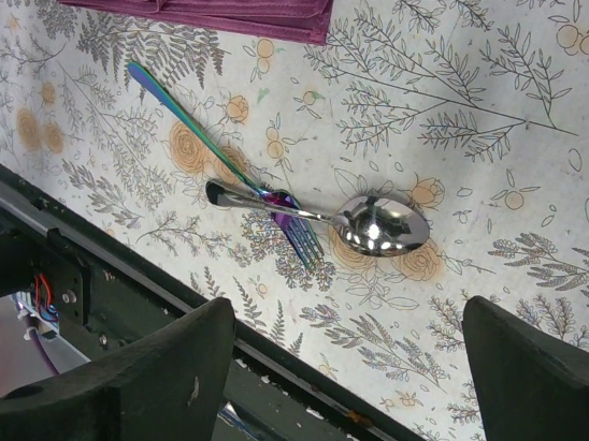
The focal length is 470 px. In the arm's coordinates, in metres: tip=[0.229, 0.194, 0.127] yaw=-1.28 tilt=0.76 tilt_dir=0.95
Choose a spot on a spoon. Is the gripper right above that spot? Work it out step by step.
Spoon: pixel (382, 230)
Where the gripper would land: (465, 224)
Offset right in the picture ≈ -0.046 m
Offset up in the picture ≈ -0.007 m
Picture right, in the arm's axes = (cos(yaw), sin(yaw)) = (cos(-1.28), sin(-1.28)) = (0.287, -0.958)
Picture up, in the arm's axes = (-sin(yaw), cos(yaw)) = (0.958, 0.287)
Move = offset right · picture right + offset up · picture up = -0.046 · (0.287, -0.958) + (-0.007) · (0.958, 0.287) = (-0.020, 0.042) m
Target = tip + move = (0.229, 0.194) + (-0.020, 0.042) = (0.209, 0.236) m
Distance to move = √((-0.020)² + 0.042²) = 0.047 m
Lined up (within 0.02 m)? 0.047 ≥ 0.02, so no
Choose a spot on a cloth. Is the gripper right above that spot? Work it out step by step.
Cloth: pixel (274, 12)
Where the gripper would land: (465, 224)
Offset right in the picture ≈ -0.119 m
Offset up in the picture ≈ 0.115 m
Picture right, in the arm's axes = (cos(yaw), sin(yaw)) = (cos(-1.28), sin(-1.28)) = (0.287, -0.958)
Picture up, in the arm's axes = (-sin(yaw), cos(yaw)) = (0.958, 0.287)
Move = offset right · picture right + offset up · picture up = -0.119 · (0.287, -0.958) + 0.115 · (0.958, 0.287) = (0.076, 0.147) m
Target = tip + move = (0.229, 0.194) + (0.076, 0.147) = (0.305, 0.341) m
Distance to move = √(0.076² + 0.147²) = 0.165 m
Lined up (within 0.02 m)? 0.165 ≥ 0.02, so no
